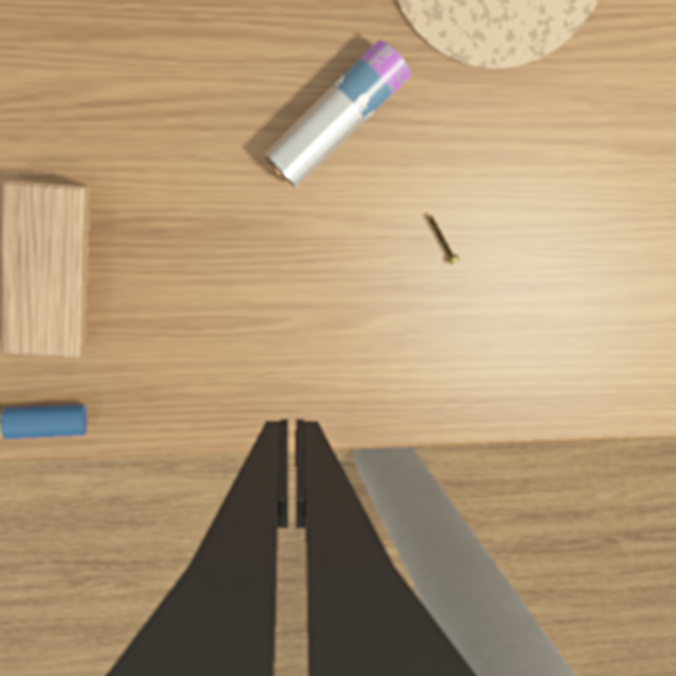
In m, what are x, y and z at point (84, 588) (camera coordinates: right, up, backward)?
(-0.396, -0.391, -1.144)

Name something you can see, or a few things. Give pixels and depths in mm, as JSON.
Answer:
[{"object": "battery", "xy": [338, 113], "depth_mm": 320}, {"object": "block", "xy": [45, 268], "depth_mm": 313}, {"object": "plug", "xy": [29, 423], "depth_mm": 336}, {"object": "bolt", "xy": [443, 242], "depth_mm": 360}]

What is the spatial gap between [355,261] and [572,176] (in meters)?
0.113

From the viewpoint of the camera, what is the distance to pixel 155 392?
35.7 cm

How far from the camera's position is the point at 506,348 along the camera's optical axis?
0.382m

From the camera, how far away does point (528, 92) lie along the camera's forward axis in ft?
1.161

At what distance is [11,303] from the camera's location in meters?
0.314

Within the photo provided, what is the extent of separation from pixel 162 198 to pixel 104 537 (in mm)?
920

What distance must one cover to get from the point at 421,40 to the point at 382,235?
0.089 meters

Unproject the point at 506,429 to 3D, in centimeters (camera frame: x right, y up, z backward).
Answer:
(8.7, -4.7, -39.3)

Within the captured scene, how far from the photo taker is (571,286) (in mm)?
380

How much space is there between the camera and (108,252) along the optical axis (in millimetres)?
337

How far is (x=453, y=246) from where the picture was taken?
1.197ft

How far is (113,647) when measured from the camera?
117.6cm

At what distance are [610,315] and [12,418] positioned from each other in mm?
296
